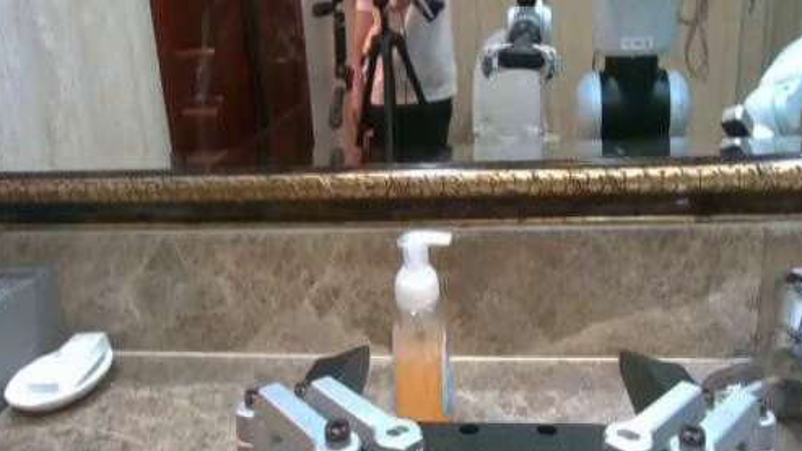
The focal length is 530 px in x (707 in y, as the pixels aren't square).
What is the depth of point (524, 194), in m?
0.568
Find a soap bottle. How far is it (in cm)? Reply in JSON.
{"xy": [417, 337], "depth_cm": 48.2}
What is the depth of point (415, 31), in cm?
161.1
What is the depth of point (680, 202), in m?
0.556
